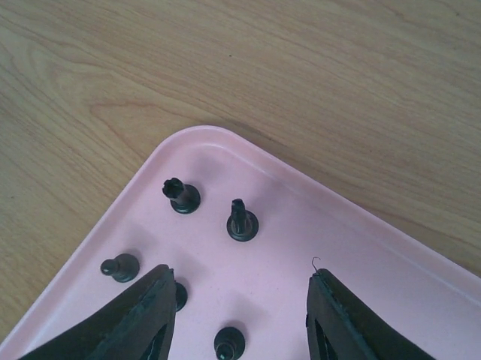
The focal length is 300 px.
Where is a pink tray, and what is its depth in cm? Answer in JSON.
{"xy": [246, 285], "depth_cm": 15.7}
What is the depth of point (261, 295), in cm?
15.5
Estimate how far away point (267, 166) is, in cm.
17.1
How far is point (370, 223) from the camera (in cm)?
15.4
